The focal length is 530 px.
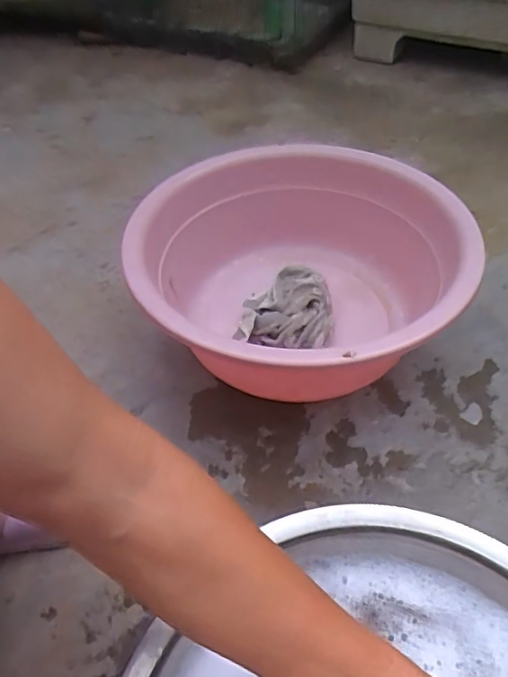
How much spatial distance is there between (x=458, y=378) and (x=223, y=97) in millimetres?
878

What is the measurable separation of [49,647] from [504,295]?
2.503ft

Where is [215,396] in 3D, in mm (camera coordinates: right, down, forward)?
(-52, 77, 703)

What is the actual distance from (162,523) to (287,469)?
36.7cm

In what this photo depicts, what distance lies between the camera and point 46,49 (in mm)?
1400

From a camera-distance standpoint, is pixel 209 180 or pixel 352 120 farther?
pixel 352 120

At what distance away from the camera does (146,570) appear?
279mm

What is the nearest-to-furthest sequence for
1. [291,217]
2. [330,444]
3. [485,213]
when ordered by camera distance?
[330,444] < [291,217] < [485,213]

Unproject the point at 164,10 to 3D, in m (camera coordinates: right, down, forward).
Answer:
(-0.228, -0.833, 1.333)

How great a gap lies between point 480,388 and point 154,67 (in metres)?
1.06

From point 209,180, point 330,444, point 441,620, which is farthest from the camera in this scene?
point 209,180

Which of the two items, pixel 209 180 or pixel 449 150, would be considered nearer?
pixel 209 180

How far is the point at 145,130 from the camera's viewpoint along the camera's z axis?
1.18 meters

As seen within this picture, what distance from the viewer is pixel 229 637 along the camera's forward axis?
284mm

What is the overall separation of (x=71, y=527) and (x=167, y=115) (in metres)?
1.10

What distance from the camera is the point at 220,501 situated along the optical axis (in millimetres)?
299

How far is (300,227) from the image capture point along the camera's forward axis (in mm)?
851

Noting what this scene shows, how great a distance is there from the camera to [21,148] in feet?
3.72

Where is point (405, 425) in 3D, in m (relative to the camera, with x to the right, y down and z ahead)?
(0.191, 0.110, 0.662)

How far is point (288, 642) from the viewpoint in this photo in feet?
0.93

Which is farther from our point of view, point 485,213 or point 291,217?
point 485,213

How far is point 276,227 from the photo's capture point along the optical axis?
854mm

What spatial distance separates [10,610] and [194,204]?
535 mm
